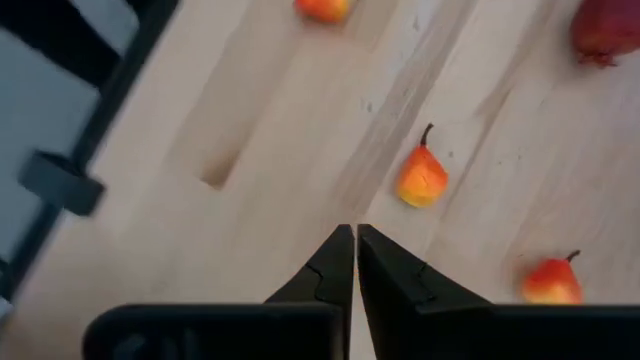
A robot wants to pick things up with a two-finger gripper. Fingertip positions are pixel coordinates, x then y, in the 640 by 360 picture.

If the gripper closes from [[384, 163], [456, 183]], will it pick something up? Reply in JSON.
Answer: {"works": true}

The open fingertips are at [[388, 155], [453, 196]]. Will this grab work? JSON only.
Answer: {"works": true}

